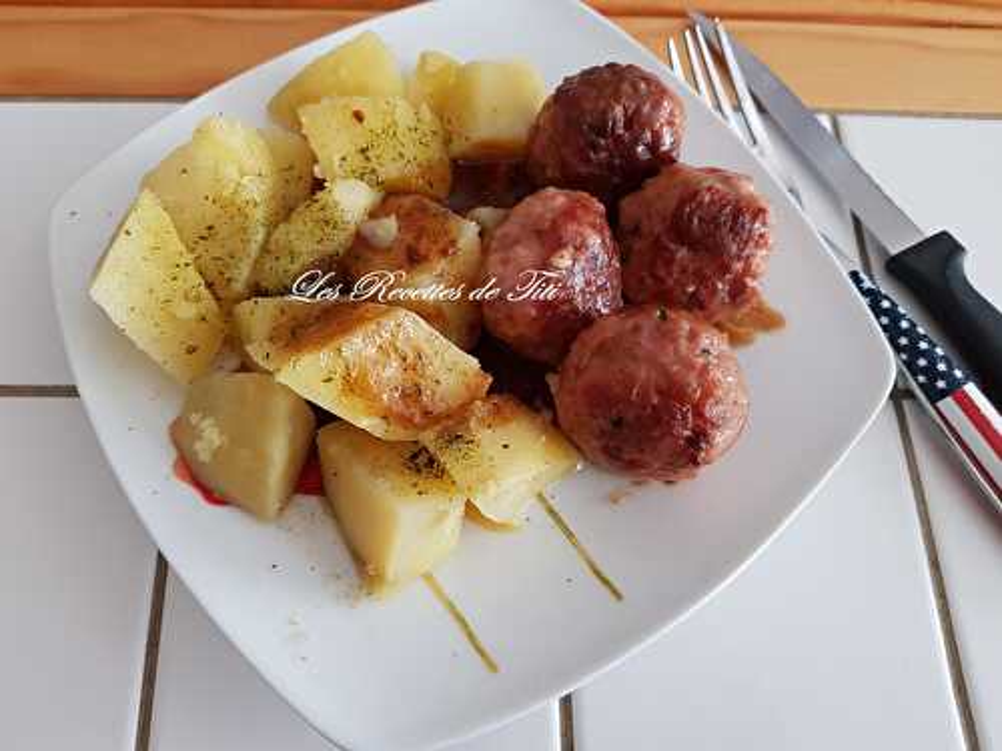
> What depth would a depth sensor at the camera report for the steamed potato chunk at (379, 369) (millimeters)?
432 millimetres
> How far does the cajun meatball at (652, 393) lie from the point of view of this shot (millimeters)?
428 millimetres
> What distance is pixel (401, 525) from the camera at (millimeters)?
424 millimetres
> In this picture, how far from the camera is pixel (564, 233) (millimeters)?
446 millimetres
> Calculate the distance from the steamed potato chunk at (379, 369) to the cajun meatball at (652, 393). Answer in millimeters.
70 millimetres
